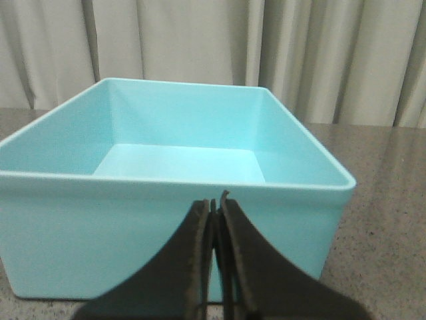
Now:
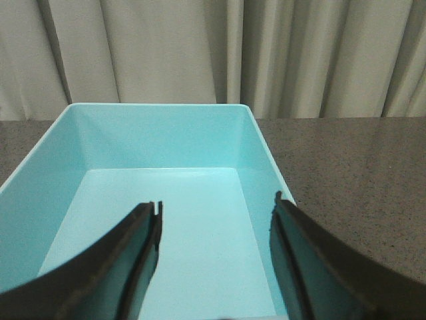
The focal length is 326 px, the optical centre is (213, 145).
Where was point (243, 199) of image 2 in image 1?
[261, 172]
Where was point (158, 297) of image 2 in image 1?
hidden
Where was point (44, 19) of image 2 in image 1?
[85, 16]
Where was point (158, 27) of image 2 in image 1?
[186, 28]
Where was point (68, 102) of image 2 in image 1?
hidden
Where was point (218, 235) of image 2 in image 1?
hidden
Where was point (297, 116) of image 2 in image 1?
[311, 120]
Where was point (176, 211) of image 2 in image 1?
[198, 176]
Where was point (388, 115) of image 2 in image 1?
[400, 125]
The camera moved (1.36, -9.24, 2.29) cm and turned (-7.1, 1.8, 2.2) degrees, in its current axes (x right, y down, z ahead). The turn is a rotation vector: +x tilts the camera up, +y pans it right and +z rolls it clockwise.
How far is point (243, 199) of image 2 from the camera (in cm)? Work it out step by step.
Match in image 1: (261, 172)
Lens distortion: small
Corrected for the turn = (261, 172) rotated by (7.1, -1.8, -2.2) degrees = (251, 130)
Disparity in y = 130 - 199 = -69 px
Pixels from centre = 130 - 145 = -15 px
Depth = (focal length * move down - pixels from centre * move ahead) / disparity = (326 * (-9.24) - (-15) * 2.29) / (-69) = (-3012.24 - (-34.35)) / (-69) = -2977.89 / (-69) = 43.2 cm
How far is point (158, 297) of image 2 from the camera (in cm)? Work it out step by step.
Match in image 1: hidden, so can't triangulate
Estimated depth ~ 30.0 cm
